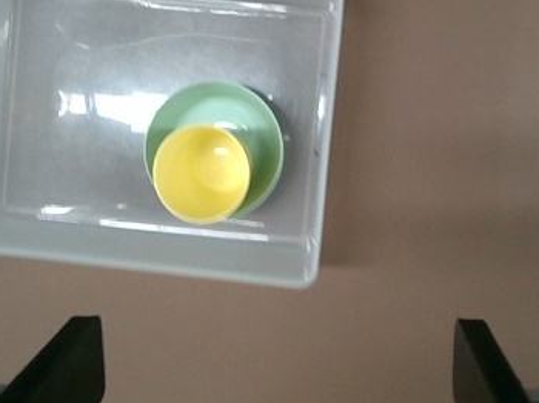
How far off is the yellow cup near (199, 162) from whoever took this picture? About 47 cm.
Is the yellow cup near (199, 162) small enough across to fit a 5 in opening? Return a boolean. true
